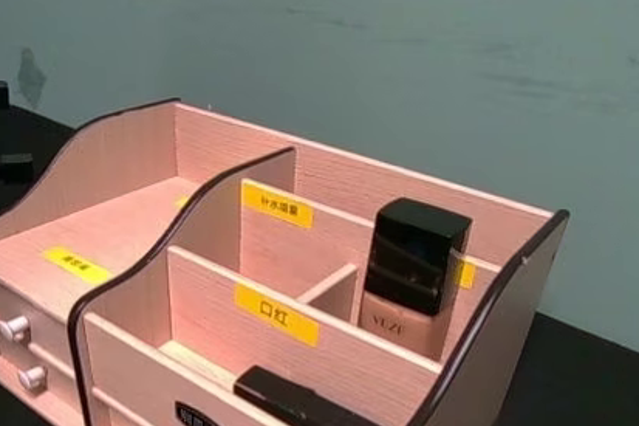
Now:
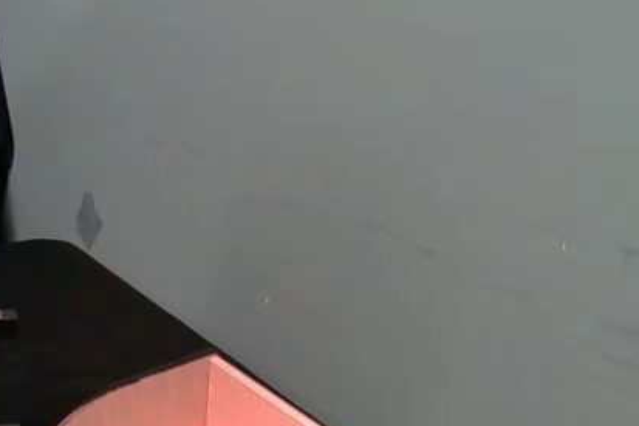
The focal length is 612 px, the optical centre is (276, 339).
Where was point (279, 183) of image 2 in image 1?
out of view
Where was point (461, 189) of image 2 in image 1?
out of view
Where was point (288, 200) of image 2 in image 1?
[219, 6]
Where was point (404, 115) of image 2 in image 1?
out of view
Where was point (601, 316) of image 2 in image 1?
[474, 42]
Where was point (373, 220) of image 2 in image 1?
[293, 6]
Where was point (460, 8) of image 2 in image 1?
out of view
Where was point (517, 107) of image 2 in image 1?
out of view
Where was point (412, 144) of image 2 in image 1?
out of view
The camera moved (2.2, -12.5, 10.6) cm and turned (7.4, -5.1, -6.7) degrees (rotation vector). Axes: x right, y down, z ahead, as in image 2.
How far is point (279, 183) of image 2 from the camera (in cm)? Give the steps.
Same point in image 1: out of view, so can't triangulate
Depth ≈ 50.5 cm
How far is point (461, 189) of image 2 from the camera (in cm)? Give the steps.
Same point in image 1: out of view, so can't triangulate
Depth ≈ 38.3 cm
